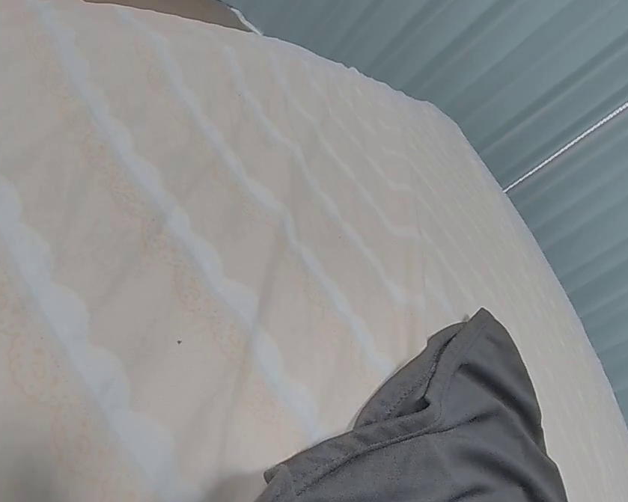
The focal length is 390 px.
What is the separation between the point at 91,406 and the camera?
0.360 ft

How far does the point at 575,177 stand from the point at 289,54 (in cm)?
136.6

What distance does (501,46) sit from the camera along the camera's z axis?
139.7 centimetres

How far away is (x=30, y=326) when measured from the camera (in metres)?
0.110

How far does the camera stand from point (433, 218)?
1.587 feet

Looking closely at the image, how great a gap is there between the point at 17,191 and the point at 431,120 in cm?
96.5

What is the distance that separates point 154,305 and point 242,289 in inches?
1.97

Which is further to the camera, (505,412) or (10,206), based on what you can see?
(505,412)

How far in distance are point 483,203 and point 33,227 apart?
80.7cm

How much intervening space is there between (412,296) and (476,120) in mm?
1426

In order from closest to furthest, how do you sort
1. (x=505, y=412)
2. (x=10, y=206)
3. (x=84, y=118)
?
1. (x=10, y=206)
2. (x=84, y=118)
3. (x=505, y=412)

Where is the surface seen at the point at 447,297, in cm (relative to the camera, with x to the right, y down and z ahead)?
(13.1, 4.2, 37.5)

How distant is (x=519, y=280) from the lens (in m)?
0.677

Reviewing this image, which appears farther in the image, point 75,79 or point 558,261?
point 558,261

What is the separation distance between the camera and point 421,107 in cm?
95.8

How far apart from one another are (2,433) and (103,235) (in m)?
0.092

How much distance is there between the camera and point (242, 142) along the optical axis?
0.277 m

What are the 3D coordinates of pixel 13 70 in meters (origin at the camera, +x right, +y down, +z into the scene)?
(-0.151, -0.104, 0.165)

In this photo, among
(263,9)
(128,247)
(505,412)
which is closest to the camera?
(128,247)

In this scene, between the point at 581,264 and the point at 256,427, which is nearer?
the point at 256,427

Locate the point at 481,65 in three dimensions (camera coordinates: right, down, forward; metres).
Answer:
(0.652, -0.729, 1.448)

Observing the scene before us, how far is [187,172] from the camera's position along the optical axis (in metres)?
0.216

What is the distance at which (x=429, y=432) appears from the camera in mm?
215
